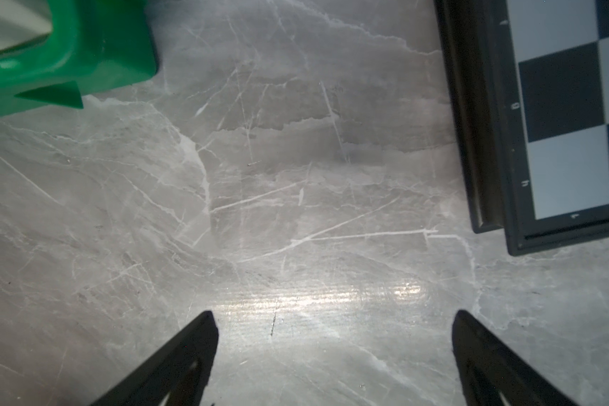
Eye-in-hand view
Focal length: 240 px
[request] Check whether the chequered board located at (598,32) lies right of the TCP. (yes/no)
[reply] Yes
[request] how far ahead along the gripper direction is the chequered board located at (598,32)
I need it in inches.
[reply] About 2.5 in
